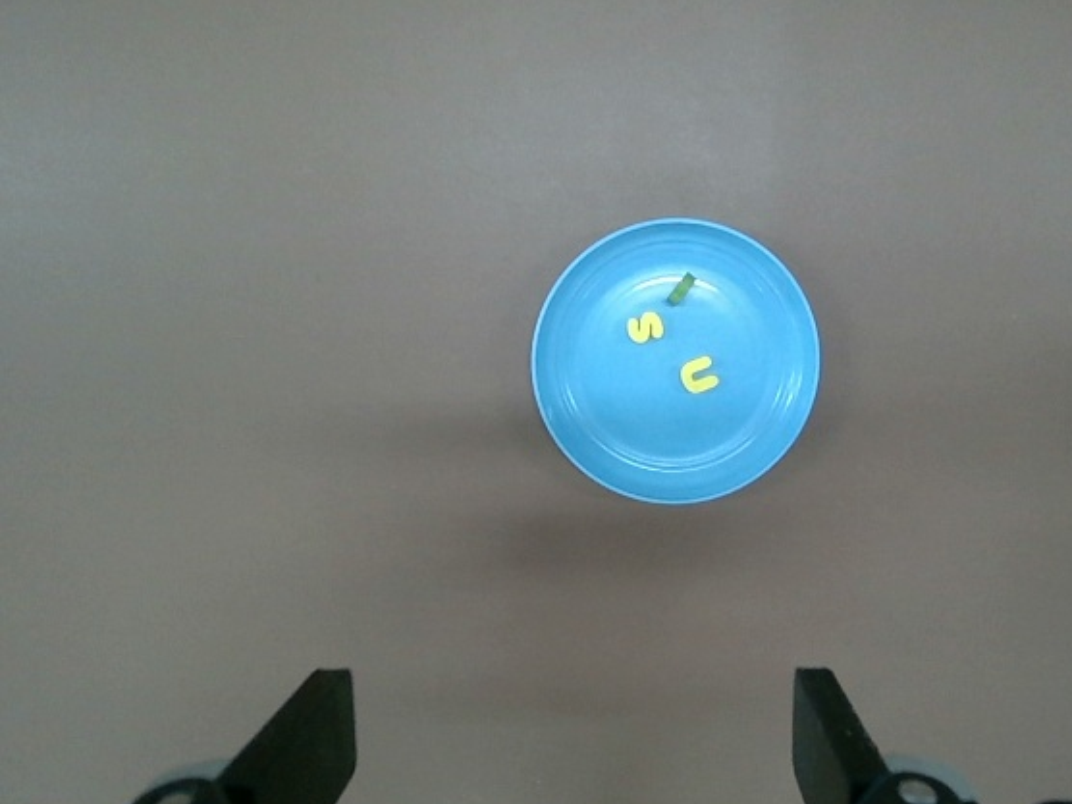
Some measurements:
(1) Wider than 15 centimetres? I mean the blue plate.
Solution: yes
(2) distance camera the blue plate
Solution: 53.5 centimetres
